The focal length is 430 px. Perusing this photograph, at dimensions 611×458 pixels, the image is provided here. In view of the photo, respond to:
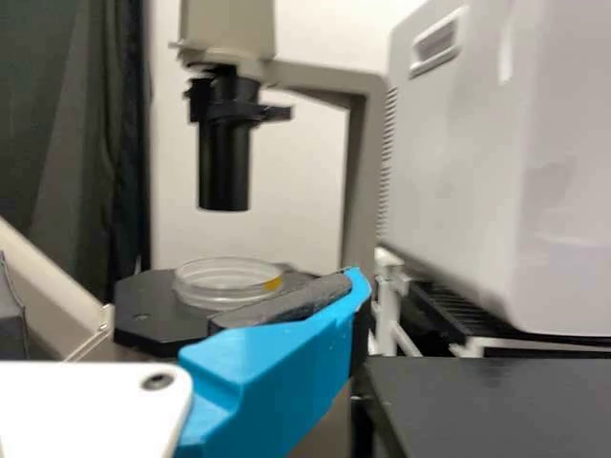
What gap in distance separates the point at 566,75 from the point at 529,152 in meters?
0.064

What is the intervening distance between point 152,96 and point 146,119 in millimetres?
55

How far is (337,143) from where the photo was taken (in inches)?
38.98

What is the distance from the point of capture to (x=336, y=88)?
35.7 centimetres

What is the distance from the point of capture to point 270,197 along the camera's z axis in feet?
3.268

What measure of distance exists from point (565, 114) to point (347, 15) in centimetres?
70.8

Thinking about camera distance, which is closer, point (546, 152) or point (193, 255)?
point (546, 152)

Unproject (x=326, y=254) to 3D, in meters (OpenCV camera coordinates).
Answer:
(0.057, 0.069, 1.034)

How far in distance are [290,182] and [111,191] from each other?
0.399 meters

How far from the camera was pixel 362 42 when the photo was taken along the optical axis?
95.3 centimetres

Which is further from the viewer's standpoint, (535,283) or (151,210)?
(151,210)

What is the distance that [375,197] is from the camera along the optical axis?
38.7 centimetres

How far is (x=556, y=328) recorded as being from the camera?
0.371 meters

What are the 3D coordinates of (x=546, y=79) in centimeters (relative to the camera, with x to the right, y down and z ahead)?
(19.5, -11.6, 34.4)

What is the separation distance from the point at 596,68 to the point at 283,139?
69.4cm

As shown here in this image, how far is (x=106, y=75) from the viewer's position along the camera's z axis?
0.910 m

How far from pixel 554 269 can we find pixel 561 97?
140 millimetres

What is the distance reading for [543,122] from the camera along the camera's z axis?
349mm

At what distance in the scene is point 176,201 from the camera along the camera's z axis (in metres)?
0.987

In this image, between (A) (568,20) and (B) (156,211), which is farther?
(B) (156,211)

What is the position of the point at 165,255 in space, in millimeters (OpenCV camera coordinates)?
(-318, 69, 1003)
